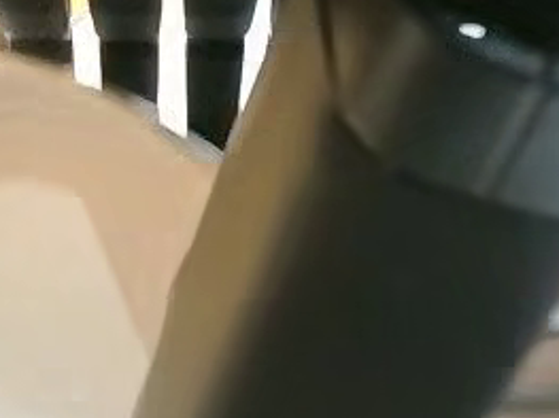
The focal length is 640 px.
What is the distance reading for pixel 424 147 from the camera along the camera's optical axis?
47mm

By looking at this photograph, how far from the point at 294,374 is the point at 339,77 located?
26mm

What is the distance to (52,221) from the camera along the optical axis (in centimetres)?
15.0

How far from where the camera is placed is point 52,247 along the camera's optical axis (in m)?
0.15

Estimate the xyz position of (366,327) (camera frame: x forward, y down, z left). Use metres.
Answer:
(0.055, 0.010, -0.007)

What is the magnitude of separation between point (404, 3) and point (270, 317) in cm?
2.8

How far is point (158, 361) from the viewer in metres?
0.08

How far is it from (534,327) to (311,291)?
0.060 feet

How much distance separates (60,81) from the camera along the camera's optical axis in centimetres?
12.0

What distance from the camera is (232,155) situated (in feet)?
0.21

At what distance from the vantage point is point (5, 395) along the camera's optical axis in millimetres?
185

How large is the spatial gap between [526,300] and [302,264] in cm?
1.7

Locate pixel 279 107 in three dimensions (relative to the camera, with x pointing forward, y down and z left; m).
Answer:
(0.054, -0.009, 0.000)

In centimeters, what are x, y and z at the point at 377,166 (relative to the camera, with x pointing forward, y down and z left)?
(4.9, -0.3, -0.7)

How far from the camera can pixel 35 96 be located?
0.12 m

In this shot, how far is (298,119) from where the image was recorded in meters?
0.05
